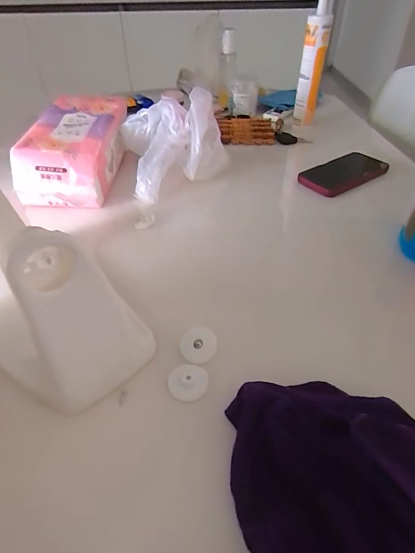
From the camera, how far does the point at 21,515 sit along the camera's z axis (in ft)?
0.800

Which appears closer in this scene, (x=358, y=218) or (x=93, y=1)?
(x=358, y=218)

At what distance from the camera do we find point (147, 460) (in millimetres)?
269

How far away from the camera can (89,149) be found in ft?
1.664

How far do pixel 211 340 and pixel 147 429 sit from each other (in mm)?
97

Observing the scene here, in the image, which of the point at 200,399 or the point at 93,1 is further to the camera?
the point at 93,1

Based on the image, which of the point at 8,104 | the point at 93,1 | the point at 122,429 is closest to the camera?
the point at 122,429

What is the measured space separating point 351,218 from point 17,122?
6.120ft

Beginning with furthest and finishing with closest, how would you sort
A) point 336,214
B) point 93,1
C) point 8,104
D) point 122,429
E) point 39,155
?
1. point 8,104
2. point 93,1
3. point 336,214
4. point 39,155
5. point 122,429

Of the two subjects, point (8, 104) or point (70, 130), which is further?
point (8, 104)

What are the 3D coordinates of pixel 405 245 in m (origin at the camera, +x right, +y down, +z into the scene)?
(0.259, -0.041, 0.440)

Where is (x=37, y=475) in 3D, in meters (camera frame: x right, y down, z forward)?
(-0.133, 0.157, 0.264)

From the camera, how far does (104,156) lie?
1.724 ft

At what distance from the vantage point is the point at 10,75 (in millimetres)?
1632

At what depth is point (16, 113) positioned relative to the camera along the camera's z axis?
68.72 inches

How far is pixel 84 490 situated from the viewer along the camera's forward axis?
0.843 ft

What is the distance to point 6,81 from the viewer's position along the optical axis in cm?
164.0

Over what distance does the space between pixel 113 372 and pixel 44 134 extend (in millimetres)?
434

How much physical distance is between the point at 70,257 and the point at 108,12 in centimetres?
167.0

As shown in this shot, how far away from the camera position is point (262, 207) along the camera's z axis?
23.77 inches

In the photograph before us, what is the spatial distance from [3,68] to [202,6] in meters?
1.015

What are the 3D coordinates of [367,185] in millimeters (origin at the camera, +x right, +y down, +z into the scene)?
(274, -156, 574)

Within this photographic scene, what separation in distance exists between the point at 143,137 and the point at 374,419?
53.6cm
